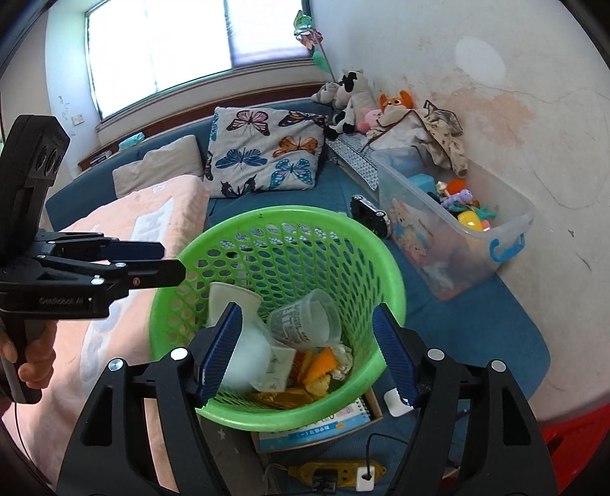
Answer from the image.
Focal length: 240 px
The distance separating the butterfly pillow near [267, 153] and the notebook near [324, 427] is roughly 1076mm.
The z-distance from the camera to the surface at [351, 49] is 967mm.
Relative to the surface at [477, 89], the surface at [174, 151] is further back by 582mm.
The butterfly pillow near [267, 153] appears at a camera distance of 1050mm.
